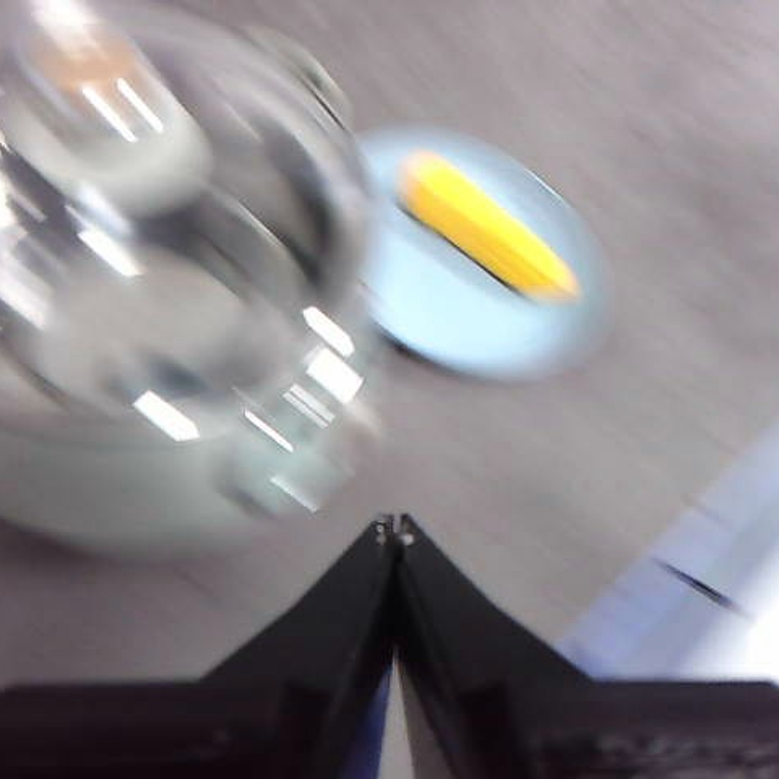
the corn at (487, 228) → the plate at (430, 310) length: 7.1 centimeters
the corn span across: 4.3 centimeters
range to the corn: 51.2 centimeters
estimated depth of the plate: 50.6 centimeters
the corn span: 15.2 centimeters
